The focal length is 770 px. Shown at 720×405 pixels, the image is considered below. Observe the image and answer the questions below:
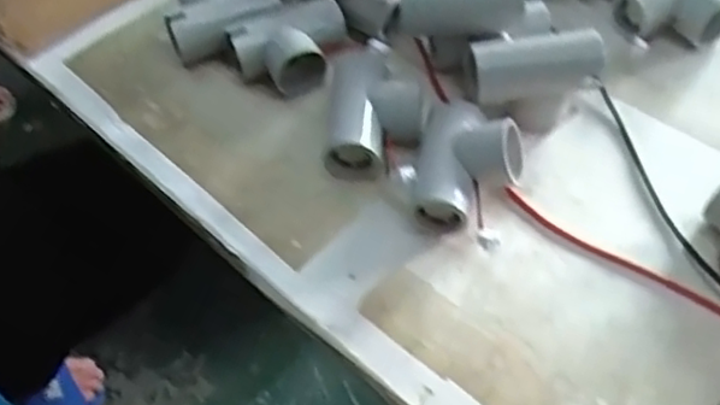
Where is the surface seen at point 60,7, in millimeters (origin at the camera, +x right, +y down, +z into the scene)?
(-219, -143, 570)

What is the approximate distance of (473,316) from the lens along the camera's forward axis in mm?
395

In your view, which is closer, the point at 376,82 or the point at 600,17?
the point at 376,82

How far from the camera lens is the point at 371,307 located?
0.398 meters

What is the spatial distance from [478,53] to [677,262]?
155mm

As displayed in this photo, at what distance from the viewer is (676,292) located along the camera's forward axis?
0.395 m

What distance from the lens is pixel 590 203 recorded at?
1.431 feet

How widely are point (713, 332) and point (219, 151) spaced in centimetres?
29.2

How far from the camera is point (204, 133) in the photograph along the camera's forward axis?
48.7 cm

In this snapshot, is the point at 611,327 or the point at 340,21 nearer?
the point at 611,327

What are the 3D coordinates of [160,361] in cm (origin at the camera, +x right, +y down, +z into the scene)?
(-31.3, 24.9, 122.1)

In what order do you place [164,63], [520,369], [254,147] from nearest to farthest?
1. [520,369]
2. [254,147]
3. [164,63]

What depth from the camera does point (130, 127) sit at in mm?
483

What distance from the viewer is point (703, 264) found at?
403mm

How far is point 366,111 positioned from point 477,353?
15.5cm

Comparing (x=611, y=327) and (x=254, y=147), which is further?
(x=254, y=147)

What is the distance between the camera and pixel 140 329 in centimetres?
124.6

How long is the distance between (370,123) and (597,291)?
15.7 centimetres

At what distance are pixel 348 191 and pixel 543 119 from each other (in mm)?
125

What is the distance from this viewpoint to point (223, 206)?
0.442 m

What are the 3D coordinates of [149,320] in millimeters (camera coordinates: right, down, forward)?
(-338, 189, 1252)

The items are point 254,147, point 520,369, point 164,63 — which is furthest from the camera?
point 164,63
